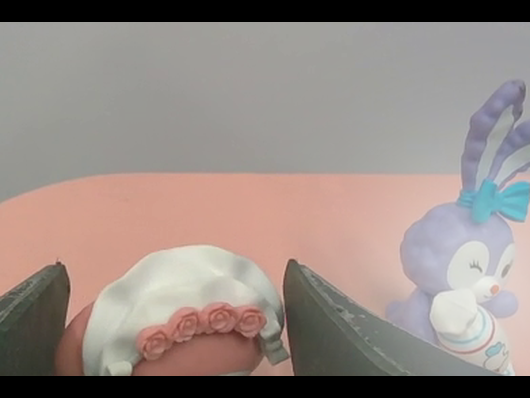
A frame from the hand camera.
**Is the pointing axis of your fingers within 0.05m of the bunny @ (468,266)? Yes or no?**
no

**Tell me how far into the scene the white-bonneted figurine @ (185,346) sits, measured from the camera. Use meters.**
Approximately 0.115m.

